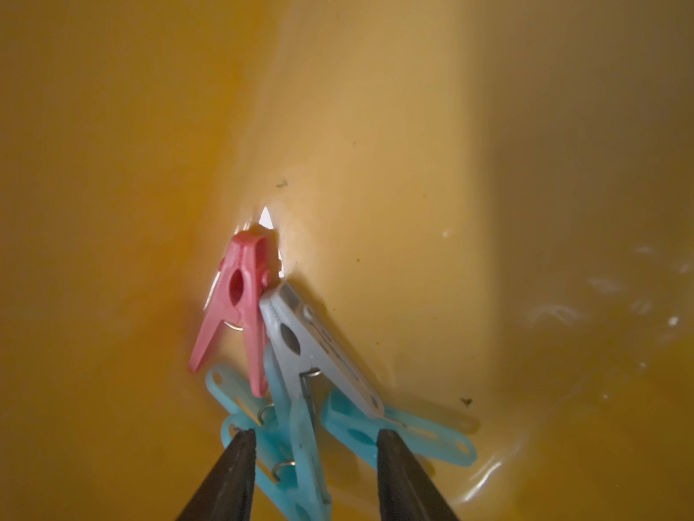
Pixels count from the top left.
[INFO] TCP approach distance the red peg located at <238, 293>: 2.6 centimeters
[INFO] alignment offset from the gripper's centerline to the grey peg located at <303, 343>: left 0.5 centimeters, up 2.5 centimeters
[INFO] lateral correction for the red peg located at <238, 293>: left
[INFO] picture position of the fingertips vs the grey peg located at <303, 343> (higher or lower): lower
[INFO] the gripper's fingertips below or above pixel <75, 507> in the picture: above
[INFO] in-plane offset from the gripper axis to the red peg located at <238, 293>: left 2.8 centimeters, up 3.7 centimeters
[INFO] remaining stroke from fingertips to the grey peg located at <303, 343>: 1.6 centimeters
